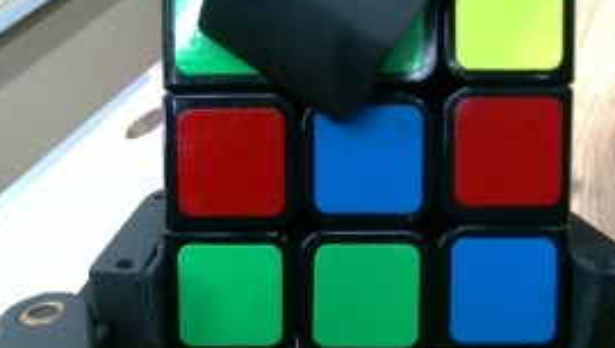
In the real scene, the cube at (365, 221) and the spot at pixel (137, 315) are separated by 0.034 m, point to point.
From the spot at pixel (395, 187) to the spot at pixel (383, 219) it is 0.005 m.
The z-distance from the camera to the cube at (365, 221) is 0.068 m.
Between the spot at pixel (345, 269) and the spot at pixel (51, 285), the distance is 0.309 m.
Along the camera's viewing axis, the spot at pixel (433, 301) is 0.069 m out.
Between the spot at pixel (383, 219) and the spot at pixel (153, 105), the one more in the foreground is the spot at pixel (383, 219).
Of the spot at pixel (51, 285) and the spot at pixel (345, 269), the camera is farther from the spot at pixel (51, 285).
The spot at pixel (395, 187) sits 0.068 m from the camera.
